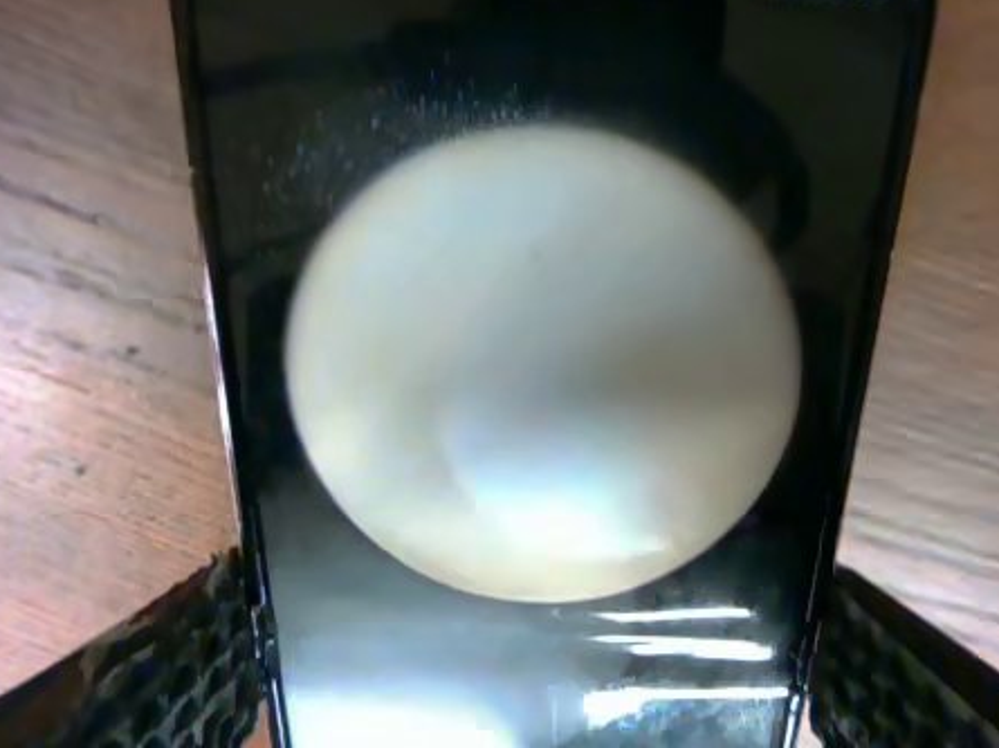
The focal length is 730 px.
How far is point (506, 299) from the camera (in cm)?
7.0
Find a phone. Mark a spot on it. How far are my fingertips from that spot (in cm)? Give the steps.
Where the fingertips would meet: at (542, 604), depth ≈ 9.5 cm
Phone: at (546, 367), depth ≈ 7.2 cm
Ahead = object depth - fingertip depth = 7.2 - 9.5 = -2.3 cm
Right of the fingertips ≈ 0.1 cm
Down from the fingertips ≈ -3.2 cm
Total distance = √(ahead² + right² + down²) = √((-2.3)² + 0.1² + (-3.2)²) = 3.9 cm
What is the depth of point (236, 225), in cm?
7.1
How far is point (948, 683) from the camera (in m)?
0.066
